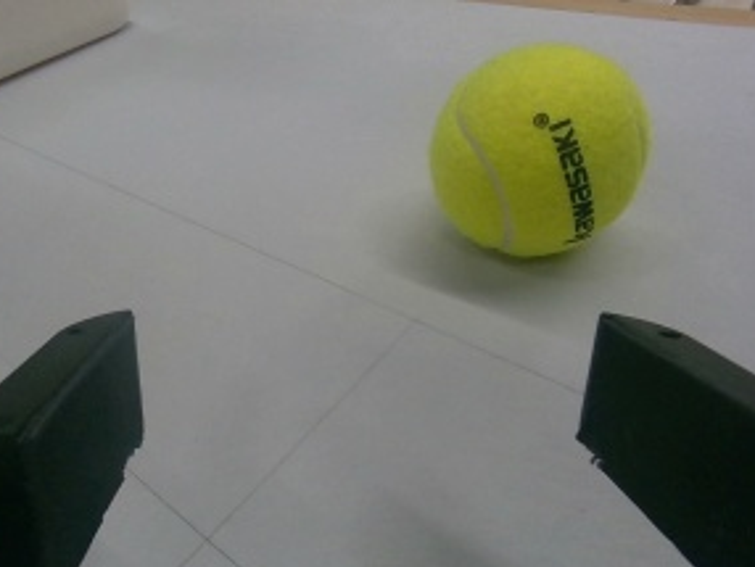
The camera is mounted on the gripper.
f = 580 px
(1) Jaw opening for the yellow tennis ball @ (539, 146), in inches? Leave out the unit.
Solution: 2.4
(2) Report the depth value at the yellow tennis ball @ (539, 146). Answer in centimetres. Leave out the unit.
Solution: 15.9
